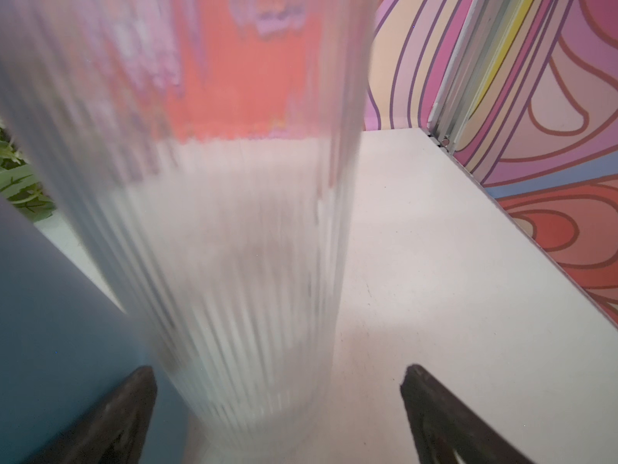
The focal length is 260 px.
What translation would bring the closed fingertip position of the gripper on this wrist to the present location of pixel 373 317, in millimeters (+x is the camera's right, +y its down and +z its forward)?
(58, 8, 103)

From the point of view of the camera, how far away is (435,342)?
18.8cm

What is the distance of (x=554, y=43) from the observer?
29.6 cm

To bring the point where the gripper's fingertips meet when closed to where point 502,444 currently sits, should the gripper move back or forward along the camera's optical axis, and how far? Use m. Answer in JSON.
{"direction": "back", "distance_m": 0.026}

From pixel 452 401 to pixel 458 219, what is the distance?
22.6cm

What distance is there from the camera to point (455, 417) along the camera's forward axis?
75 millimetres

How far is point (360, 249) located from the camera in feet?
0.79

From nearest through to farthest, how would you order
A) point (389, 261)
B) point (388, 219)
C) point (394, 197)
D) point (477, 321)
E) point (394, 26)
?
point (477, 321), point (389, 261), point (388, 219), point (394, 197), point (394, 26)

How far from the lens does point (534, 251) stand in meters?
0.25

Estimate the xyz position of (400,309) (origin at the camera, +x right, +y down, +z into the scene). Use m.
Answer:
(0.066, 0.054, 0.202)

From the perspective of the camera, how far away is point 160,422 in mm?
107

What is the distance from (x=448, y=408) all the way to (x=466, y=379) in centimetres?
11.8

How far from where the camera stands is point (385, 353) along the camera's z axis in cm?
18.0

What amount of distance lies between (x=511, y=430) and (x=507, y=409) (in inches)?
0.39

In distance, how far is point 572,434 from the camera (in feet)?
0.53

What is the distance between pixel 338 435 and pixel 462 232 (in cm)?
20.0

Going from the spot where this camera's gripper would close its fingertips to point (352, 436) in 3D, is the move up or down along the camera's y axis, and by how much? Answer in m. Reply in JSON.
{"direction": "down", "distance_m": 0.055}

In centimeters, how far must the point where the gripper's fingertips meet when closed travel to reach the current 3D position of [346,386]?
8.7

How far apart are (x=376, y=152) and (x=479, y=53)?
0.17m

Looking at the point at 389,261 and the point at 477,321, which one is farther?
the point at 389,261

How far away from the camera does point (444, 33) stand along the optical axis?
0.36 metres

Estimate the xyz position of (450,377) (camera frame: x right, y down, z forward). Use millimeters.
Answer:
(86, 85, 174)

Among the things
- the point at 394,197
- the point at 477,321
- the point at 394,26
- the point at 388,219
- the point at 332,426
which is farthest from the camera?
the point at 394,26

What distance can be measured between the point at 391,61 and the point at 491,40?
0.11 metres

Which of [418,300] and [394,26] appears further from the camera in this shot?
[394,26]

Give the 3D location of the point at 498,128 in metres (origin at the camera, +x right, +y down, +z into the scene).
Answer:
(0.239, -0.125, 0.365)

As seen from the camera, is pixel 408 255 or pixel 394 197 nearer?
pixel 408 255
